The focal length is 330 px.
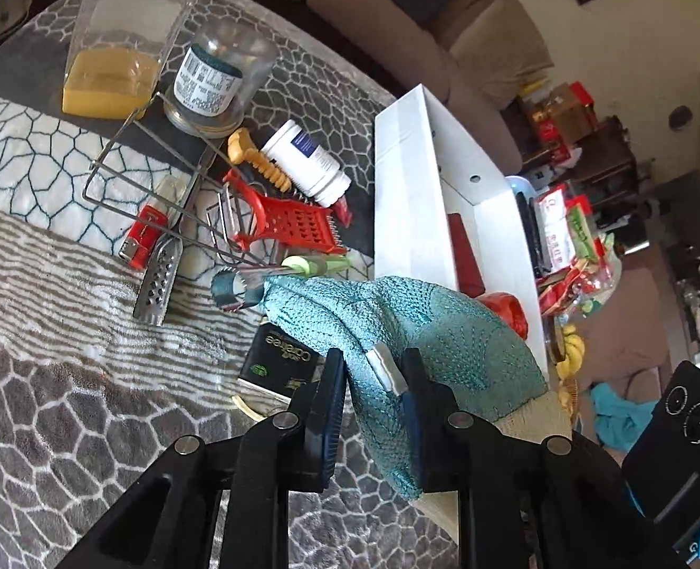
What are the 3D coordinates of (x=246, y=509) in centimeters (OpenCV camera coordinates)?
(-2.1, 4.4, 5.1)

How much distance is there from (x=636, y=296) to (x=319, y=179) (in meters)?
1.893

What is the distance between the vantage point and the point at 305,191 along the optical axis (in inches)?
12.29

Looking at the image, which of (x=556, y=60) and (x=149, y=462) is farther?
(x=556, y=60)

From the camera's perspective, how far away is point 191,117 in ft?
0.756

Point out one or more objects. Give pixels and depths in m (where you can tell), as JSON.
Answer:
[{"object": "dark packet", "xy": [281, 358]}, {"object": "glass jar", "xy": [218, 78]}, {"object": "glove", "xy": [419, 337], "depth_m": 0.135}, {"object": "white bottle", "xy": [305, 162], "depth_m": 0.291}, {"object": "patterned cloth", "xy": [60, 410]}, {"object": "white box", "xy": [419, 189], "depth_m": 0.334}]

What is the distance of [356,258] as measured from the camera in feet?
1.168

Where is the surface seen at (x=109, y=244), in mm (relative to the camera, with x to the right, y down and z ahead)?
(-172, -27, 185)

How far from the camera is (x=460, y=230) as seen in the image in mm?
404

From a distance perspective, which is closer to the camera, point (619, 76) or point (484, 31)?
point (484, 31)

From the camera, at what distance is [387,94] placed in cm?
55.0

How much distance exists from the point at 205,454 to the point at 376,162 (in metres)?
0.416

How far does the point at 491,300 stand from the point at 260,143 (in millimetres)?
355

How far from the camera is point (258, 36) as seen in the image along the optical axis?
0.733 ft

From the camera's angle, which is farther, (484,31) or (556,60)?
(556,60)

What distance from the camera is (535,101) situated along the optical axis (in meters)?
1.630

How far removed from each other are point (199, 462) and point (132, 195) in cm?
22.0

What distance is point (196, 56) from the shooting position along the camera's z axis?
0.622ft
